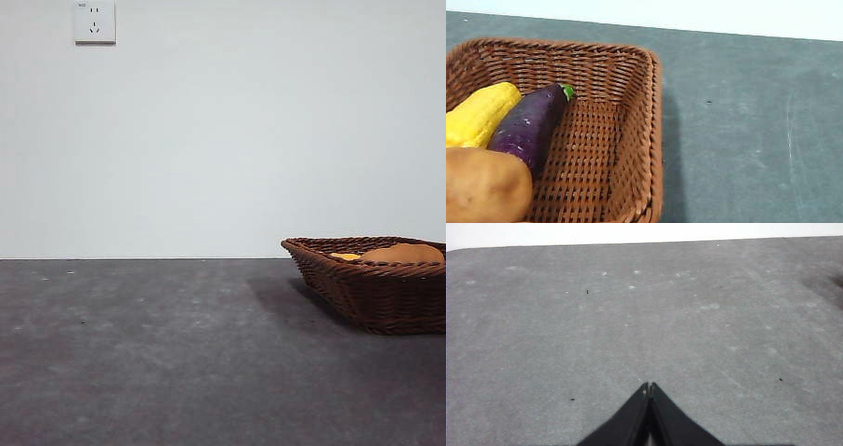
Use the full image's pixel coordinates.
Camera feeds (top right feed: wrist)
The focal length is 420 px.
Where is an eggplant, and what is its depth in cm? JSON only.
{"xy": [530, 123], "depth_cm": 30.7}
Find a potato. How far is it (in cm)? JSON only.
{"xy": [452, 187], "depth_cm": 21.9}
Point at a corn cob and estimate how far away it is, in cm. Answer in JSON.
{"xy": [474, 114], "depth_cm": 30.8}
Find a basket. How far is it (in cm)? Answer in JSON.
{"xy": [621, 185], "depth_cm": 29.8}
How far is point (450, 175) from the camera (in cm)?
22.1
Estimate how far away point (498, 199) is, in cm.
23.0
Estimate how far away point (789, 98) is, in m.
0.512
